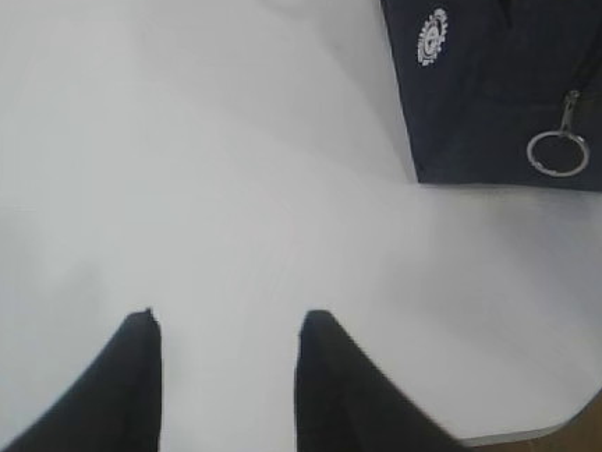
Align with the bag @ (507,35): left or right?
(1) right (2) left
Answer: (1) right
Suppose you drive the end effector forward by 13 cm. Would you still come up short of the bag @ (507,35)?
(1) No (2) Yes
Answer: (2) Yes
From the end effector's own viewpoint, up or down to point at the bag @ (507,35)?
(1) up (2) down
Answer: (1) up
